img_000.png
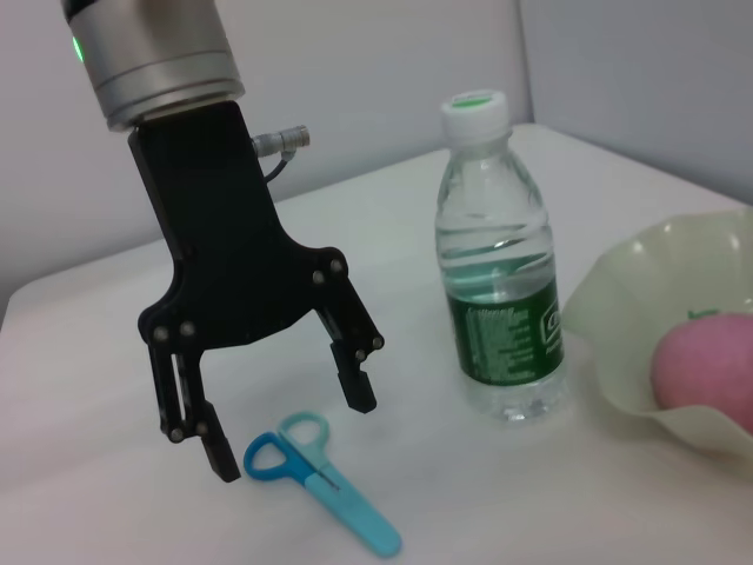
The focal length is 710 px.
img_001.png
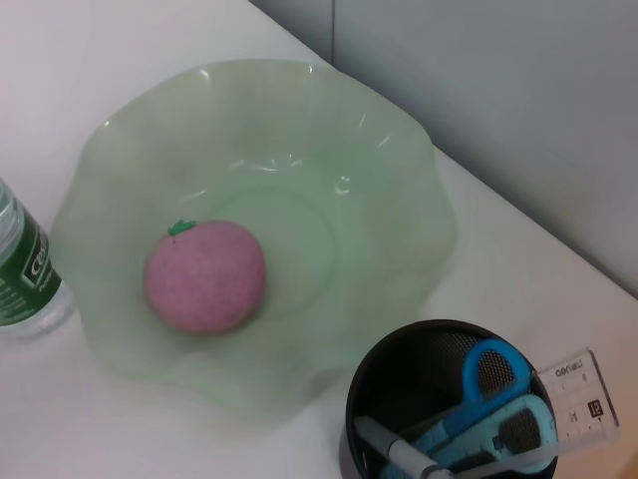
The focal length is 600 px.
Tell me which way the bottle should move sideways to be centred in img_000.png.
left

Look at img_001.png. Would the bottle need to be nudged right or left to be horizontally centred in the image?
right

